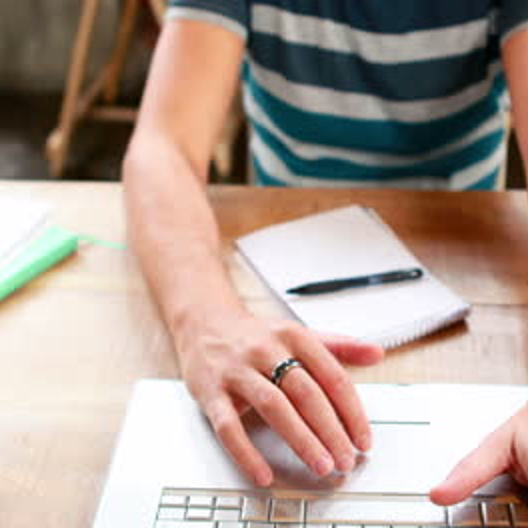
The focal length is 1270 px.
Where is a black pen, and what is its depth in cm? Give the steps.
Pixel: (355, 283)
Endpoints: (287, 293), (421, 273)
Size in the image = sqrt((421 - 287)^2 + (293 - 273)^2) = 135 px
Actual size: about 13.2 cm
Distance from the camera = focal length * actual size / size in the image = 1270 * 13.2 / 135 = 124.2 cm
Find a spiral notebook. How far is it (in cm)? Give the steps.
Pixel: (351, 259)
Endpoints: (239, 239), (459, 321)
Size in the image = sqrt((459 - 239)^2 + (321 - 239)^2) = 235 px
Actual size: about 23.4 cm
Distance from the camera = focal length * actual size / size in the image = 1270 * 23.4 / 235 = 126.5 cm
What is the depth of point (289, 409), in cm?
107.1
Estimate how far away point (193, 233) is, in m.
1.283
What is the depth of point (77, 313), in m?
1.229
